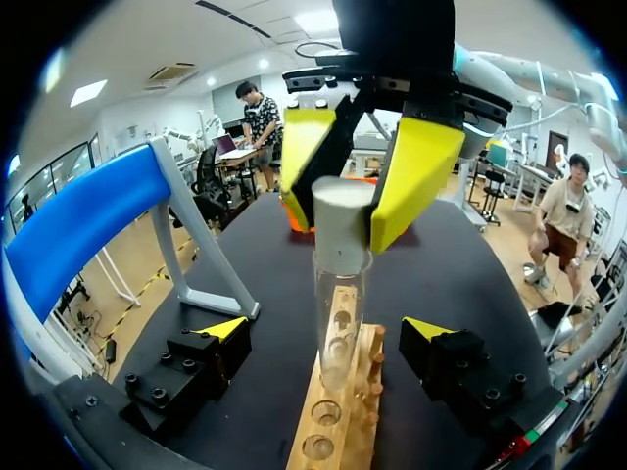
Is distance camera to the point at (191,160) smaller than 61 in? nope
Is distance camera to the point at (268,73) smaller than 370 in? yep
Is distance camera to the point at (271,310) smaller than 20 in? yep
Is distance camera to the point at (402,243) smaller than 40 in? yep
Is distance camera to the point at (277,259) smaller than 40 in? yep
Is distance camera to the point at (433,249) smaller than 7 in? nope
